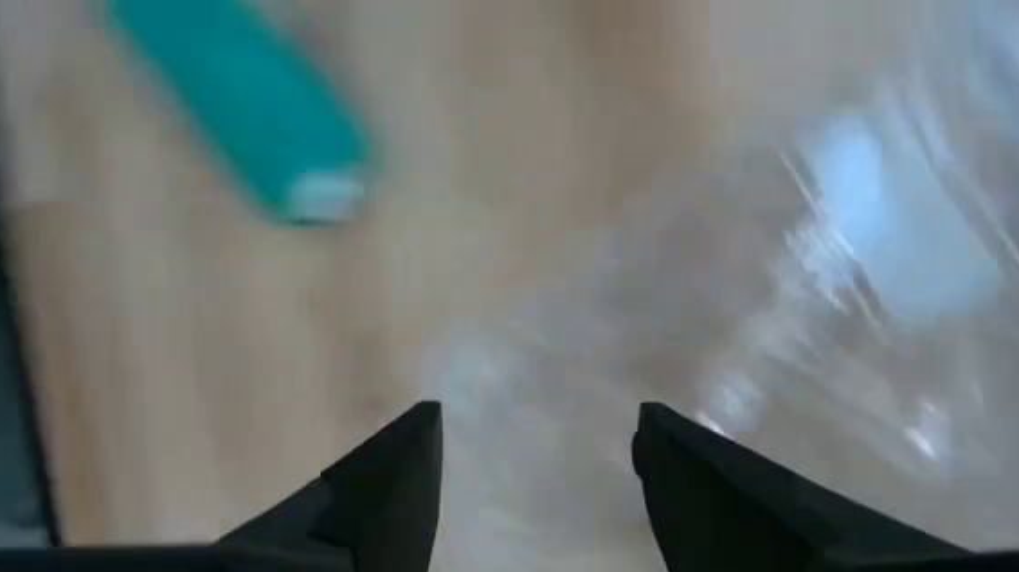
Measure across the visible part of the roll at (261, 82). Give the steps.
Actual size ≈ 4.2 cm
Endpoints: (201, 129), (304, 50)
Size in pixels = √((304 − 201)² + (129 − 50)²) = 130 px
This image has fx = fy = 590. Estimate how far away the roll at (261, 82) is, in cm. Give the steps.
Depth = focal length × actual size ÷ size in pixels = 590 × 4.2 ÷ 130 = 19.1 cm
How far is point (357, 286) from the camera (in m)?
0.20
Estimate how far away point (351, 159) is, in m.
0.18
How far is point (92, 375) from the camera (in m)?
0.29
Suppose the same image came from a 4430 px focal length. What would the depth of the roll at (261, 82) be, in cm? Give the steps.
Depth = focal length × actual size ÷ size in pixels = 4430 × 4.2 ÷ 130 = 143.1 cm
